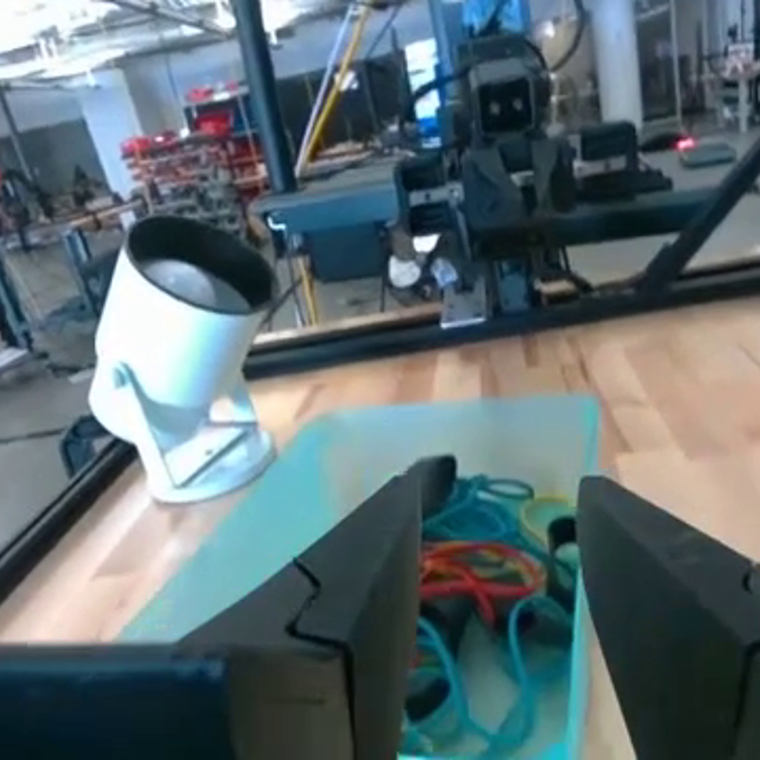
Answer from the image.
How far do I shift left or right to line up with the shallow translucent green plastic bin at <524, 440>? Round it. I'd say 0.04 meters to the right.
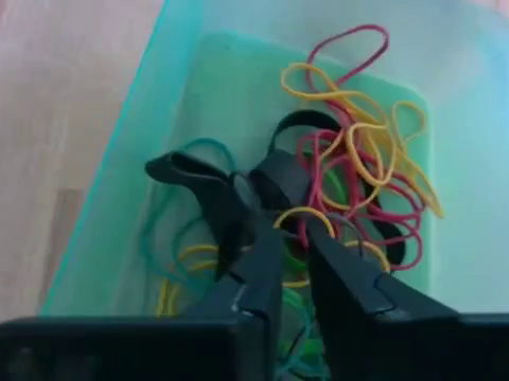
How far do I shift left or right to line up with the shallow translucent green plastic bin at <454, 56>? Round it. I'd say 0.14 meters to the right.
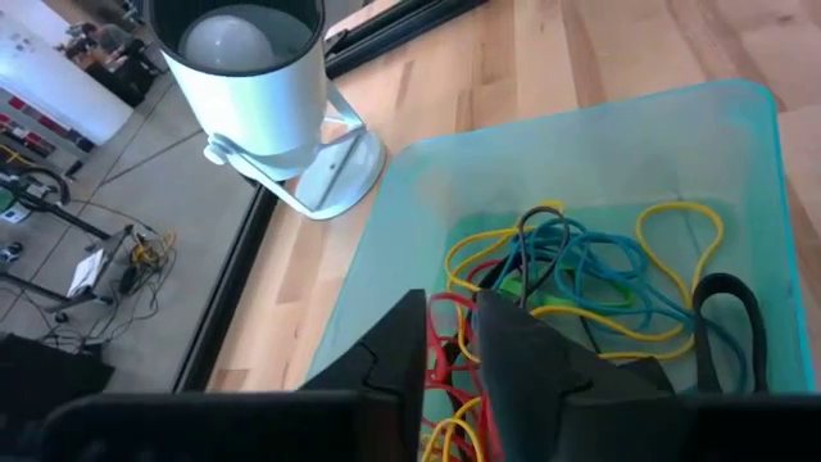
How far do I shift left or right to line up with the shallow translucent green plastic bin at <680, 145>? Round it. I'd say 0.12 meters to the right.
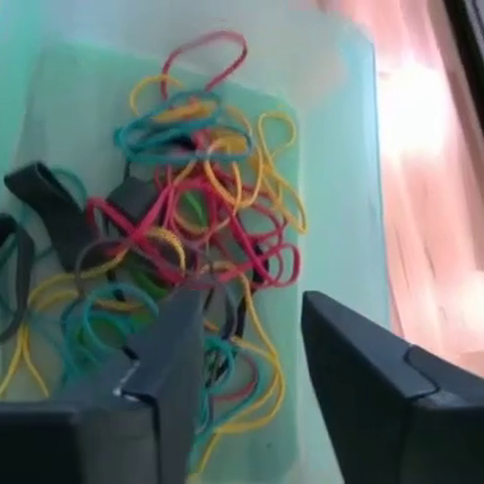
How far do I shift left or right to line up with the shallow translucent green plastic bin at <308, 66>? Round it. I'd say 0.04 meters to the right.
